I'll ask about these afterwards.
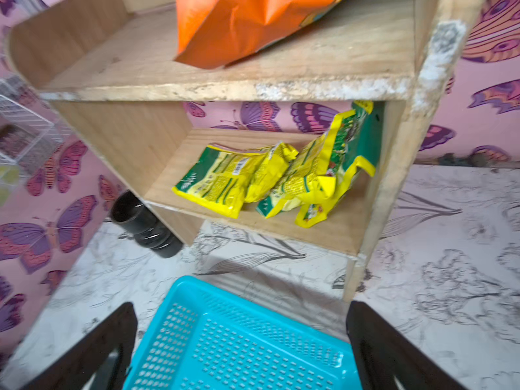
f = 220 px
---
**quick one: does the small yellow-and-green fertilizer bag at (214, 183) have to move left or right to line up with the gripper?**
Right.

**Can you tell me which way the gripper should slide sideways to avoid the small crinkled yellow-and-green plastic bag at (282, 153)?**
Left.

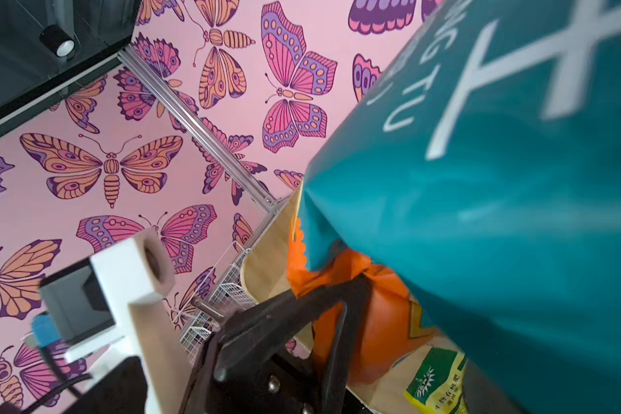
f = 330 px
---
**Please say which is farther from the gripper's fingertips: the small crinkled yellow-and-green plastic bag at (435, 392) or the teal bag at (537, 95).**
The small crinkled yellow-and-green plastic bag.

